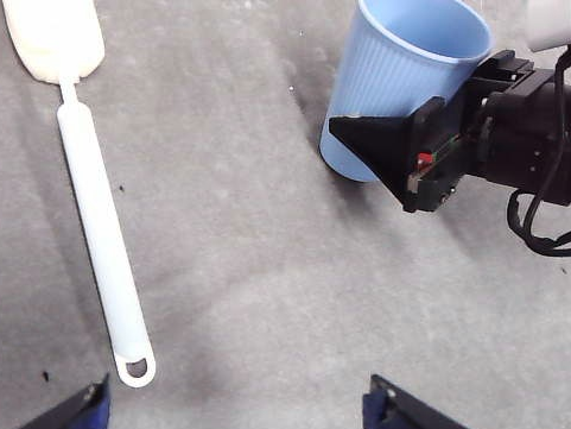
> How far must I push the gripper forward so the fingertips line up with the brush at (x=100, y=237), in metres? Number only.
0.161
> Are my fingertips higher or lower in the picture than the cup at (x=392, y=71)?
lower
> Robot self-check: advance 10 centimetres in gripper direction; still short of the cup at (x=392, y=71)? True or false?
true
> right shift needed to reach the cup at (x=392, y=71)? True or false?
true
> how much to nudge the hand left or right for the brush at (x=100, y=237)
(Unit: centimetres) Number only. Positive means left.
7.3
